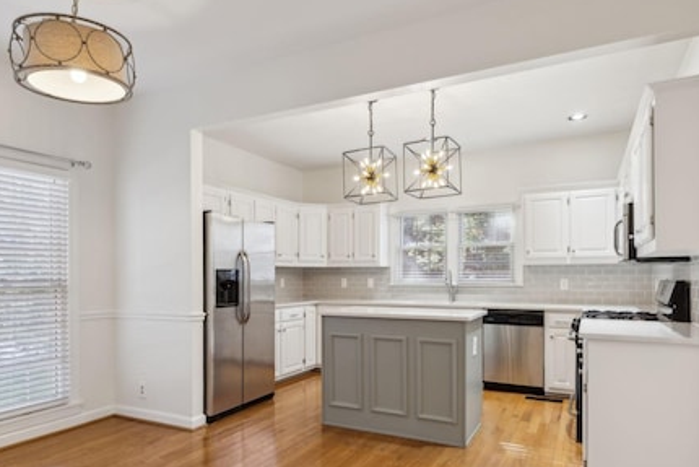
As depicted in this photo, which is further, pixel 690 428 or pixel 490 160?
pixel 490 160

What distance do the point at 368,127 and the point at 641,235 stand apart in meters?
2.95

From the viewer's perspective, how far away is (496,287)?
582cm

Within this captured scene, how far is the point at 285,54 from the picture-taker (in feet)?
11.9

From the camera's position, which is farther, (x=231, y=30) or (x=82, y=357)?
(x=82, y=357)

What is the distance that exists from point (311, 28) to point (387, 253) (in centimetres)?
367

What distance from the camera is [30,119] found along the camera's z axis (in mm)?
3891

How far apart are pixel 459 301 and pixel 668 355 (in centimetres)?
347

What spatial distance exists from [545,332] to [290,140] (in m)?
3.64

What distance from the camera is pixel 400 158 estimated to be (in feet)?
21.1

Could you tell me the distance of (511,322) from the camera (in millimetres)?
5117

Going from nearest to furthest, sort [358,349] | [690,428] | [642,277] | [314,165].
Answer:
[690,428] → [358,349] → [642,277] → [314,165]

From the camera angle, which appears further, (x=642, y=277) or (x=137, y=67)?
(x=642, y=277)

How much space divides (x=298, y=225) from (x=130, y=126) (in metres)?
2.54

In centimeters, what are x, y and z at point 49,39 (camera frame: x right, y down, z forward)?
(-125, -80, 203)

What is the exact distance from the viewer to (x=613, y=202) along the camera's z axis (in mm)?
4979

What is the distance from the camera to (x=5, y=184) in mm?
3705

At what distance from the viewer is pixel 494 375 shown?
5143 mm

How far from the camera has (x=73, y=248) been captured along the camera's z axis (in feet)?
13.5

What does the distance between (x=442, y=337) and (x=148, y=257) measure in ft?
8.93

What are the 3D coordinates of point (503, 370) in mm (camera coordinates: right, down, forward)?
(1732, 1545, 5098)

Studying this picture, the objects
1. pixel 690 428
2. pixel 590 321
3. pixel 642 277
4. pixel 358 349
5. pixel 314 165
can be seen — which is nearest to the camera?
pixel 690 428

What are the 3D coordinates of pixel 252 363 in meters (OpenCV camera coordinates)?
(-0.98, 1.32, 4.61)
